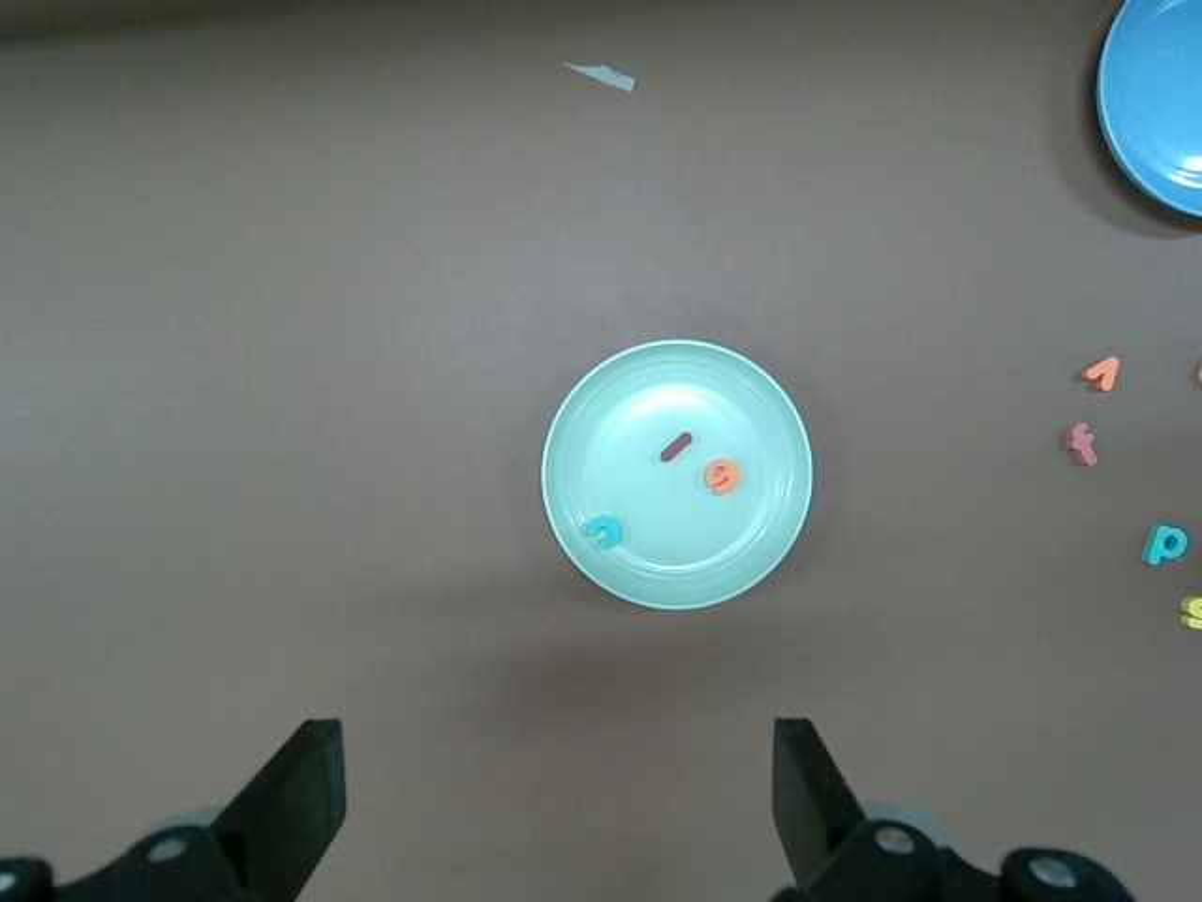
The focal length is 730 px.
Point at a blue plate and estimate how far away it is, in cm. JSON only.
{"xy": [645, 440], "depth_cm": 54.7}
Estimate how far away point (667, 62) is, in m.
0.539
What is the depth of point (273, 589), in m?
0.562
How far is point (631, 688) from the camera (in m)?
0.566
